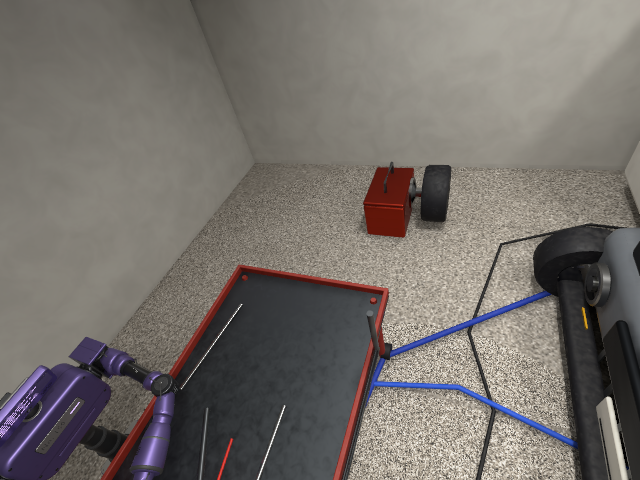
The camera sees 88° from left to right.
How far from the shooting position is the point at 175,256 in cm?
435.1

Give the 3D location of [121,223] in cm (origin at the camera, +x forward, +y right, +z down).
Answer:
(360.6, -215.8, -17.9)

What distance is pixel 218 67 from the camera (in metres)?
4.671

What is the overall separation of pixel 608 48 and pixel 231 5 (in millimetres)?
4024

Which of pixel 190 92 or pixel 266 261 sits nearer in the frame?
pixel 266 261

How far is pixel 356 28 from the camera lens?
3728 mm

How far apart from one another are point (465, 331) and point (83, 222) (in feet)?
12.228

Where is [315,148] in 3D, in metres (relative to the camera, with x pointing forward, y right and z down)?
(5.108, -0.069, -1.409)

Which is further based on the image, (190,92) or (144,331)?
(190,92)

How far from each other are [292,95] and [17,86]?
9.572ft

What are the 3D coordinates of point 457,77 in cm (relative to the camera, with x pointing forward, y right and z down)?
(373.7, 154.9, -183.1)

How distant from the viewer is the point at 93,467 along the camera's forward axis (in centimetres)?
274.7

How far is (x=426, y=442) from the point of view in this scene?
7.835 feet

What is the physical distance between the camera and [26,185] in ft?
9.139

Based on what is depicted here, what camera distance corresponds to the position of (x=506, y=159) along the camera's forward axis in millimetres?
4220

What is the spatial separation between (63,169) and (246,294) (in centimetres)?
211.6

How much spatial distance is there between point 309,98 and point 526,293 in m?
3.504

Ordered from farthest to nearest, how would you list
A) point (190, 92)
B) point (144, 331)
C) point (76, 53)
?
1. point (190, 92)
2. point (144, 331)
3. point (76, 53)

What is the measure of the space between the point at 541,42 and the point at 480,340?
294.8cm

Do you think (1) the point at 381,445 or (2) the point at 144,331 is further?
(2) the point at 144,331

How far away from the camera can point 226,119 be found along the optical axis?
498.0 centimetres

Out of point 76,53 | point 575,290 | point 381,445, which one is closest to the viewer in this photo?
point 381,445

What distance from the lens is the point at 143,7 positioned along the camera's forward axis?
3.577 meters
